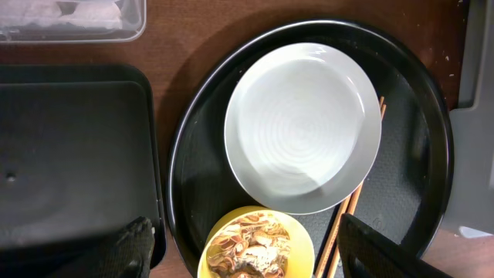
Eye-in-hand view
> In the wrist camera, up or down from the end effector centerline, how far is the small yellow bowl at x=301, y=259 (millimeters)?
167 millimetres down
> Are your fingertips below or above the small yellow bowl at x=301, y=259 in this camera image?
above
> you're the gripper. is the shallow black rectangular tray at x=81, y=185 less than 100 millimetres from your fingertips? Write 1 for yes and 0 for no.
0
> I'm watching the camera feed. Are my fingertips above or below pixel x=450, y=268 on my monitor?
above
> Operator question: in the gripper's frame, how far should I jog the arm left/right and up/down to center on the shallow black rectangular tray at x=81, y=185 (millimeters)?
160 millimetres left, then 72 millimetres down
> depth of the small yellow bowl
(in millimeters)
roughly 274 millimetres
